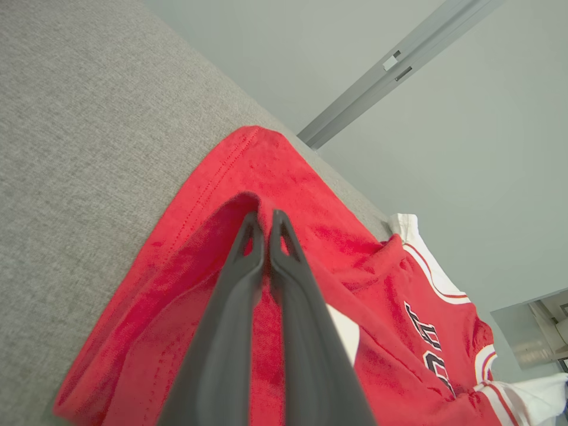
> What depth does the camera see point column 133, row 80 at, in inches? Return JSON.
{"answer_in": 6.9}
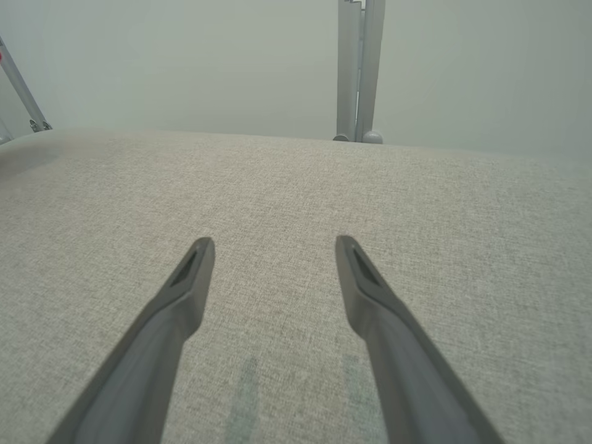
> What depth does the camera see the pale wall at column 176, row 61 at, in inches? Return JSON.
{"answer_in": 23.7}
